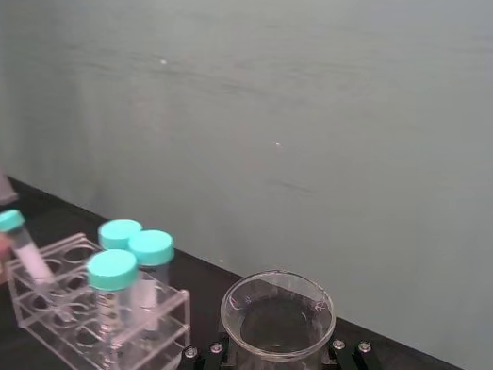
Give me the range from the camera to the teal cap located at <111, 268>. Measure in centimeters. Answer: 26.1 cm
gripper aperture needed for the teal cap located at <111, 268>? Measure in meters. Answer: 0.033 m
